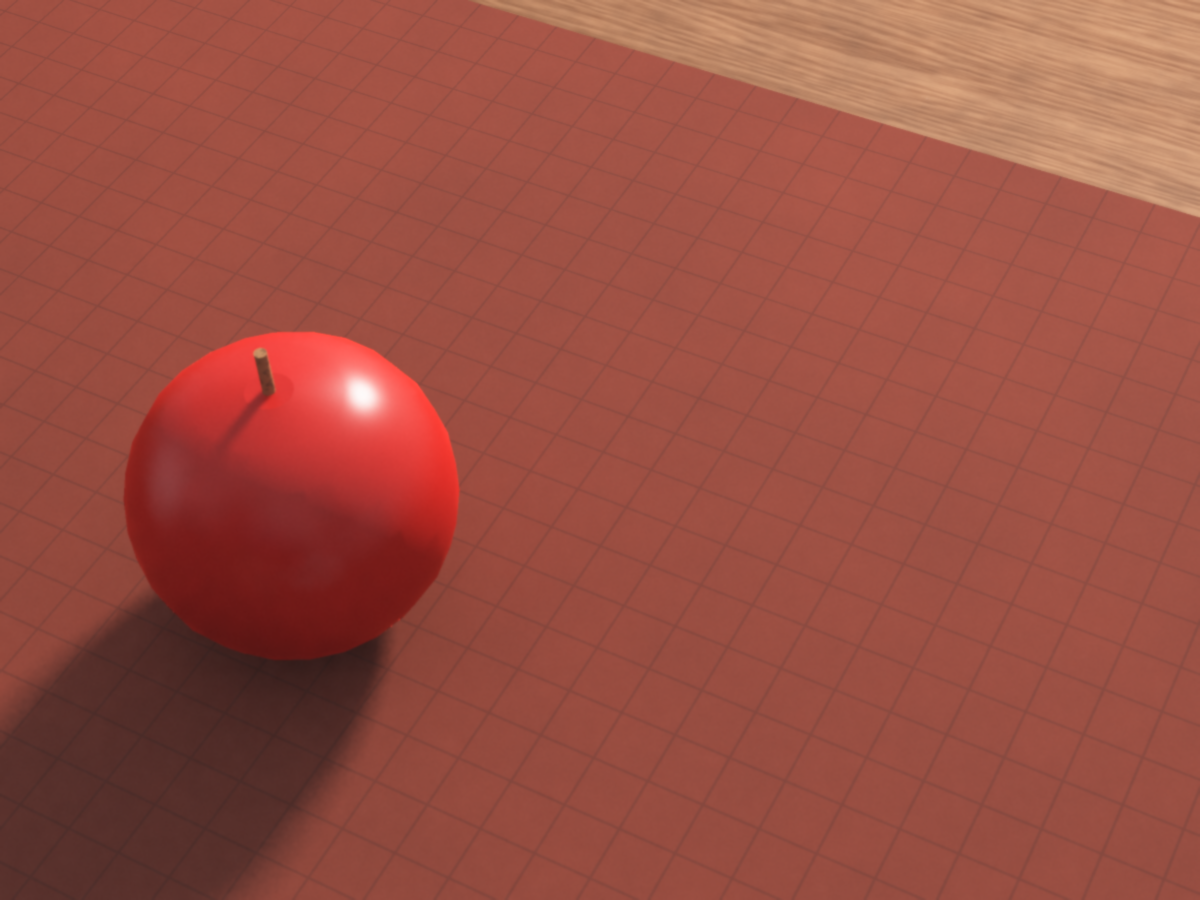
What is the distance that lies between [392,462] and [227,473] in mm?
30

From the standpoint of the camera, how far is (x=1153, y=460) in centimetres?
44.5

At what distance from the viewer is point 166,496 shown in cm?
38.3

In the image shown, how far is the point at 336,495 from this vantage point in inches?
14.92

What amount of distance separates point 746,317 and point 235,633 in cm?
15.0

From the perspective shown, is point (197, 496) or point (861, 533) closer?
point (197, 496)

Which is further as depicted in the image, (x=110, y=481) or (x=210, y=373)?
(x=110, y=481)

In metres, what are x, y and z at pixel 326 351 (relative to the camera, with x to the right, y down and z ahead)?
(-0.052, -0.019, 0.396)

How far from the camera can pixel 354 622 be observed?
391 millimetres

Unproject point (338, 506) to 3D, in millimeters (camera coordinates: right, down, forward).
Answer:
(-48, 10, 379)

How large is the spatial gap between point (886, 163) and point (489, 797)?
202 millimetres

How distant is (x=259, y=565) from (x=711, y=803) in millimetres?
96

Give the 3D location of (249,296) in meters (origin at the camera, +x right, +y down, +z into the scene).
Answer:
(-0.083, -0.036, 0.489)

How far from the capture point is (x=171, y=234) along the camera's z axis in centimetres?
50.5

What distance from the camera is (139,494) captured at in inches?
15.34

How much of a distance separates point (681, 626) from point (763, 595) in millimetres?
19

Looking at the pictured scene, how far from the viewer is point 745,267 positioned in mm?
489

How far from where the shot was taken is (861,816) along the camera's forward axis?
39.0 cm

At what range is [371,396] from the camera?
0.390m

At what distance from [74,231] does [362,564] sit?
16.7 cm

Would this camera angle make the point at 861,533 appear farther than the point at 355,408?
Yes
